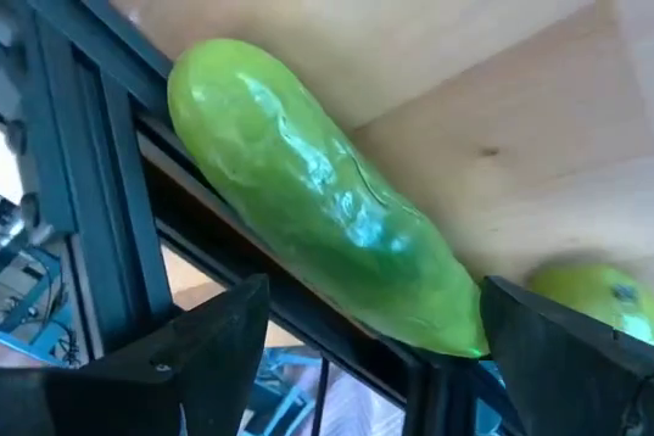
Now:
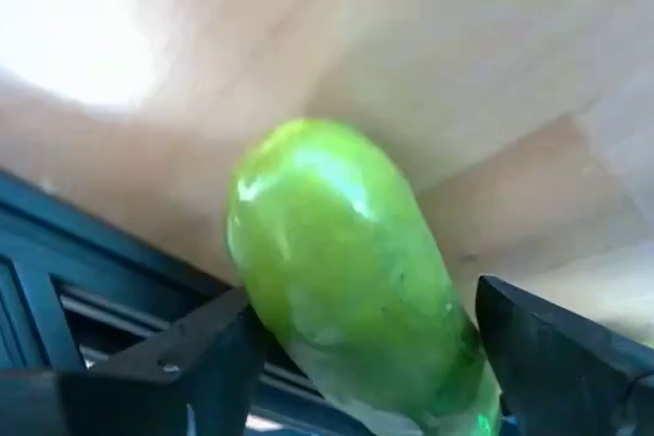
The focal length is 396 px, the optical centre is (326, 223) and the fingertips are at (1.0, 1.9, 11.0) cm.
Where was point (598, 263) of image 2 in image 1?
[605, 177]
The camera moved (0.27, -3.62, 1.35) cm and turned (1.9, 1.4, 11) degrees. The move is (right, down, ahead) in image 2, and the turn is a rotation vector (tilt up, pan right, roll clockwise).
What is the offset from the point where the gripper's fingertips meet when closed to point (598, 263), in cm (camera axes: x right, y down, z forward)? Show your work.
Match in image 1: (605, 177)
Lens distortion: small
Without the rotation = (605, 177) rotated by (-1.9, -1.4, -11) degrees = (577, 141)
Disparity in y = 141 - 263 = -122 px
Pixels from centre = 141 - 223 = -82 px
Depth = (focal length × move down - pixels from centre × move ahead) / disparity = (396 × (-3.62) - (-82) × 1.35) / (-122) = (-1433.52 - (-110.7)) / (-122) = -1322.82 / (-122) = 10.8 cm
Right of the camera = (x - centre x) × depth / focal length = (598 - 326) × 10.8 / 396 = 7.4 cm
Down from the camera = (y - centre y) × depth / focal length = (263 - 223) × 10.8 / 396 = 1.1 cm
From the fingertips = (right, down, depth) - fingertips = (7.4, 1.1, 10.8) - (1.0, 1.9, 11.0) = (6.4, -0.8, -0.2) cm
Between the fingers? no
